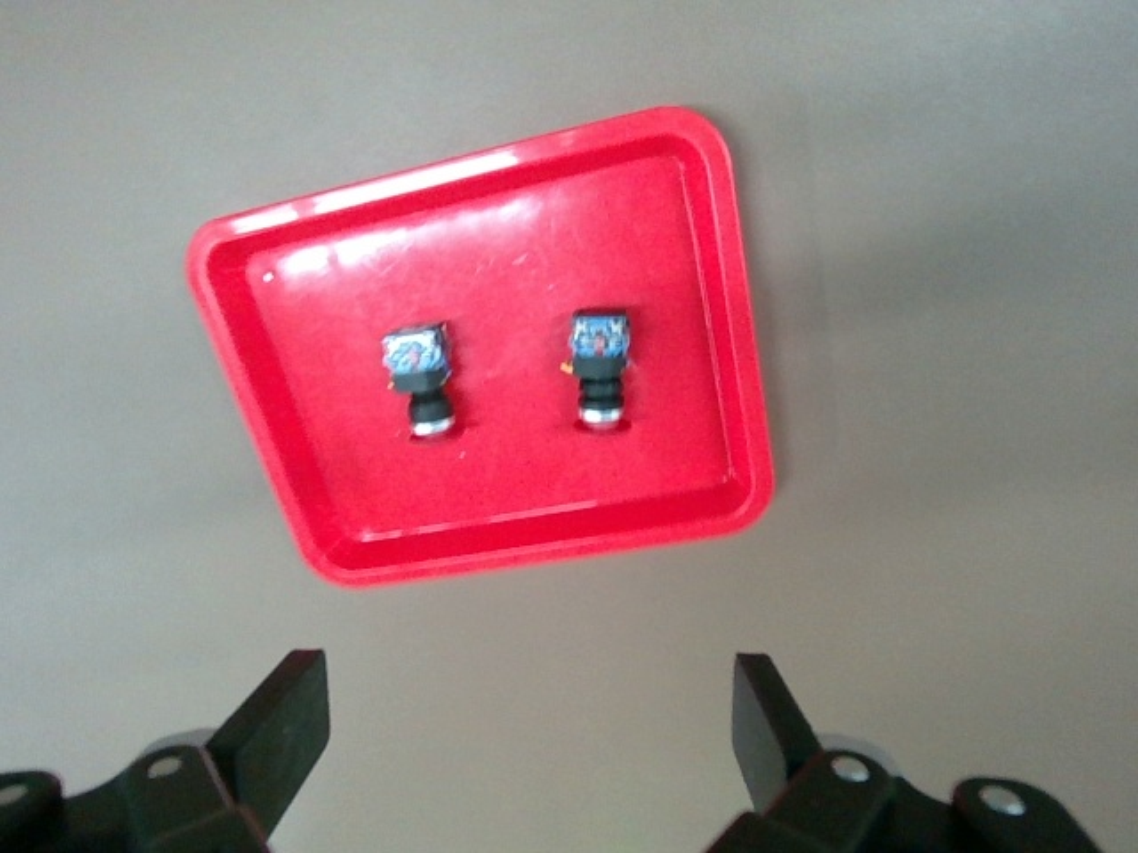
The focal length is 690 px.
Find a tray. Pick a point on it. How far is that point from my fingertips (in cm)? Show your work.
Where the fingertips would meet: at (531, 694), depth ≈ 16.4 cm
Tray: at (507, 239), depth ≈ 42.6 cm
Ahead = object depth − fingertip depth = 42.6 − 16.4 = 26.2 cm
Right of the fingertips ≈ -3.1 cm
Down from the fingertips ≈ -18.3 cm
Total distance = √(ahead² + right² + down²) = √(26.2² + (-3.1)² + (-18.3)²) = 32.1 cm
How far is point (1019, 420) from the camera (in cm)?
44.2
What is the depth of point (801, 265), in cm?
41.8
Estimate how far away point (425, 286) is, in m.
0.442
